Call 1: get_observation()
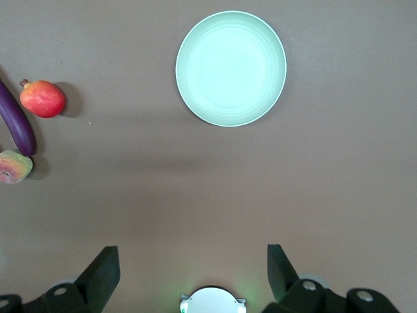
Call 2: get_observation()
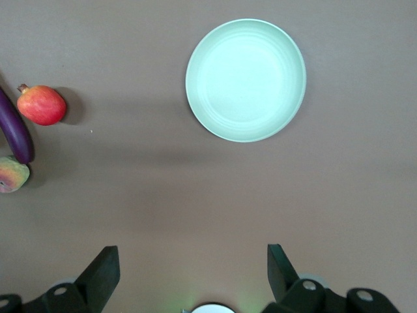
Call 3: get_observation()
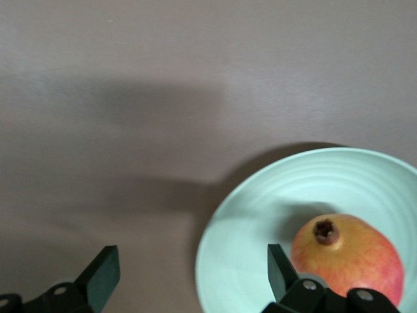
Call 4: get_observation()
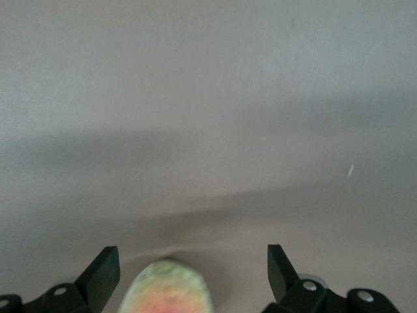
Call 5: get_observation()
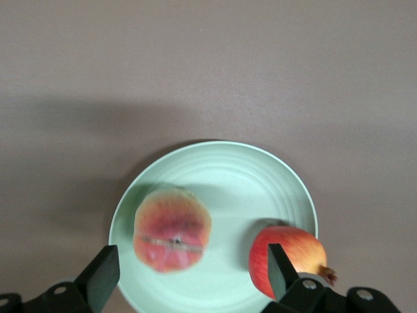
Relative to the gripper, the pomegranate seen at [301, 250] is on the right.
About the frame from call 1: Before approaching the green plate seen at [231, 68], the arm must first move 58 millimeters to the right and 203 millimeters up.
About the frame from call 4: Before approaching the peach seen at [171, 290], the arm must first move 21 millimeters to the left and 56 millimeters down.
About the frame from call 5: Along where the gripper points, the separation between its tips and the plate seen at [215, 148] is 105 millimeters.
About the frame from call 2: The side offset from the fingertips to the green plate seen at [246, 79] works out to 85 millimeters to the right.
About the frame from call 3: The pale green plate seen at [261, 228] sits 88 millimeters from the gripper's fingertips.
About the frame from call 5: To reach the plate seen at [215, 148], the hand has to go right.
